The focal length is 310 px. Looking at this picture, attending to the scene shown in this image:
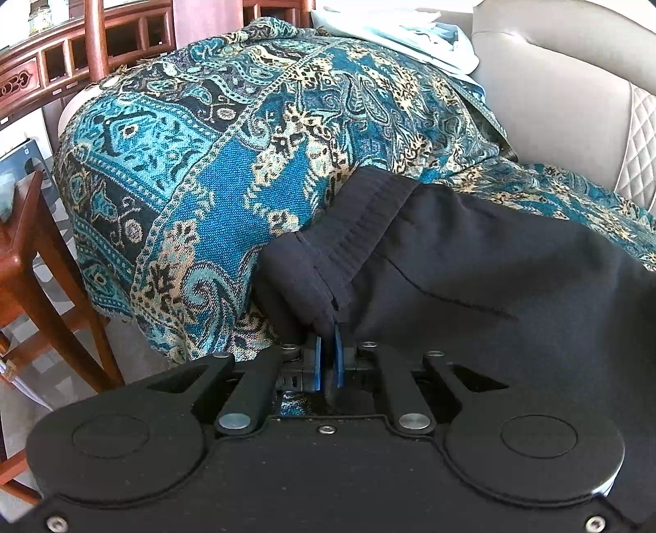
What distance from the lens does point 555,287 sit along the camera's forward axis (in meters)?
0.146

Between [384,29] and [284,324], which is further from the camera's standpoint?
[384,29]

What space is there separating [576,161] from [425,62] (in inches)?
11.61

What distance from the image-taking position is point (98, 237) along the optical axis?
0.156 metres

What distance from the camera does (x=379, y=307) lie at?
16.1 centimetres

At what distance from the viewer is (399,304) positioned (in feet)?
0.531

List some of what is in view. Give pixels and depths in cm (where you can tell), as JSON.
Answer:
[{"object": "teal patterned throw", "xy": [204, 163], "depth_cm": 16.8}, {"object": "wooden chair", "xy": [41, 254]}]

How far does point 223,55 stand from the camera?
0.723 feet

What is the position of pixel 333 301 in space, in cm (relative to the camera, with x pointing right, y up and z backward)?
(0.3, -2.2, -15.8)

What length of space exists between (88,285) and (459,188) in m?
0.385

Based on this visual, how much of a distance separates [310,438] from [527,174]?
1.399 feet

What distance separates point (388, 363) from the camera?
90 mm

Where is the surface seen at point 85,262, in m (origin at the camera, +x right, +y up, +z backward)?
(-0.187, -0.002, -0.181)

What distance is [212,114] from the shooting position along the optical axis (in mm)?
180

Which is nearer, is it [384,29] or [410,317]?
[410,317]

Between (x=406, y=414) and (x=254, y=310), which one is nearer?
(x=406, y=414)

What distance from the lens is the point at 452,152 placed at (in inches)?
13.68

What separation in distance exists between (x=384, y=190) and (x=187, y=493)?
7.70 inches
